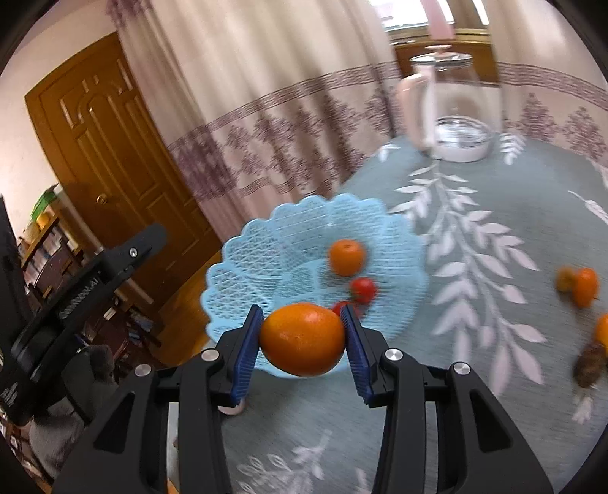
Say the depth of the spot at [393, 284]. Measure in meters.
0.210m.

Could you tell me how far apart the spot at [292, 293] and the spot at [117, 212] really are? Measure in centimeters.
About 161.4cm.

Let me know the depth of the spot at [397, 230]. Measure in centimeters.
22.1cm or so.

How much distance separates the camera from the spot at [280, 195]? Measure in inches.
Its depth is about 44.5in.

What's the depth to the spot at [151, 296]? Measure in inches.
It's roughly 60.8in from the lens.

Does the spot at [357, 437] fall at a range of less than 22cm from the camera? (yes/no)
yes

